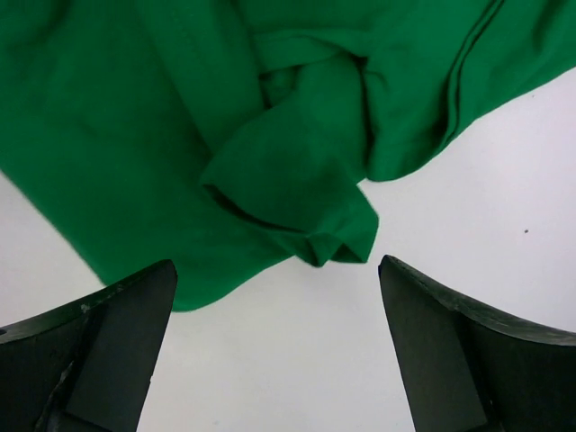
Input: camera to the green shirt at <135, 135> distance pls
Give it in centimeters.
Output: 15.5
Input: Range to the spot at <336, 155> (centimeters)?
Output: 18.5
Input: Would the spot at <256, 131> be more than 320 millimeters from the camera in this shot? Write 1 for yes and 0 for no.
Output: 0
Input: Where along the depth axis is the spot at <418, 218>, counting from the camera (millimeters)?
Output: 255
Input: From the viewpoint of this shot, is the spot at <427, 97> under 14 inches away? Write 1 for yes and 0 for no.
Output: 1
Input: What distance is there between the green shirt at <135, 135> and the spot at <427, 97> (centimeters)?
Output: 15.4
